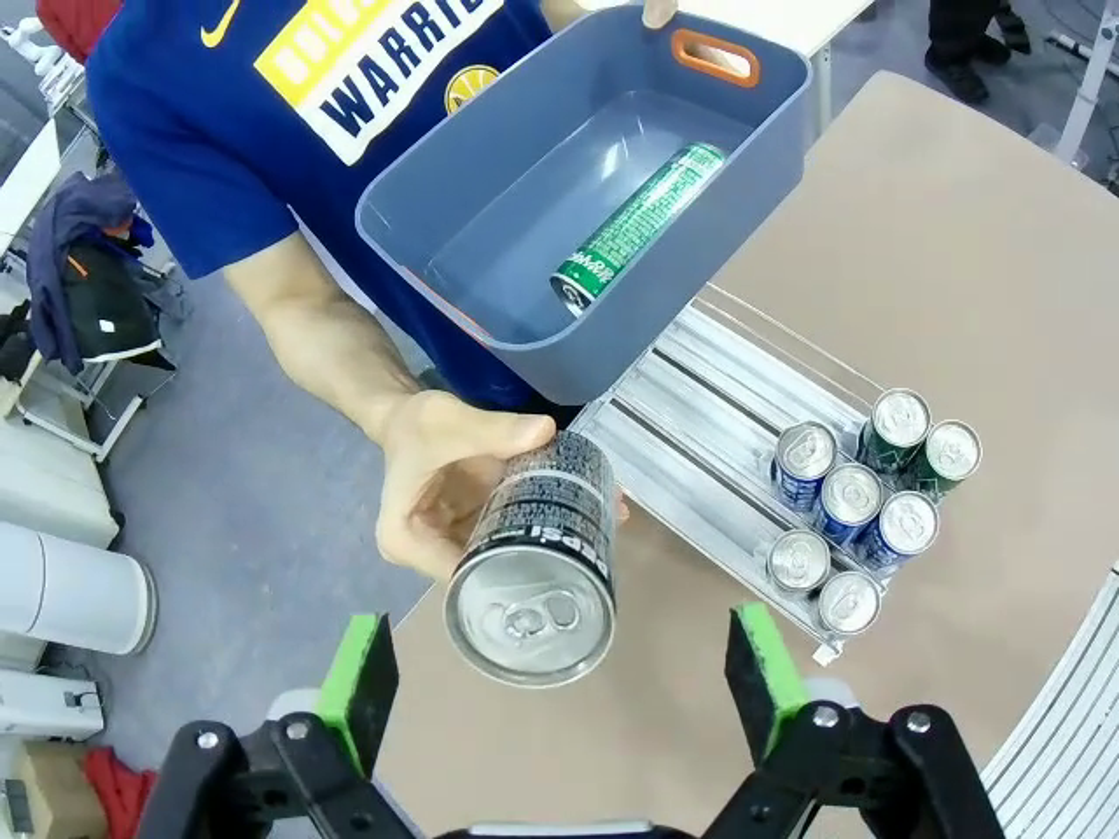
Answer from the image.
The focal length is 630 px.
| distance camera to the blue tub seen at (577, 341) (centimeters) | 32.7 |
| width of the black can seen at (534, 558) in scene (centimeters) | 4.5 |
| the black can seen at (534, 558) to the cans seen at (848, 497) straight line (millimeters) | 373 |
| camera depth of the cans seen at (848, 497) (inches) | 18.5 |
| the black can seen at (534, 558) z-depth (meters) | 0.182 |
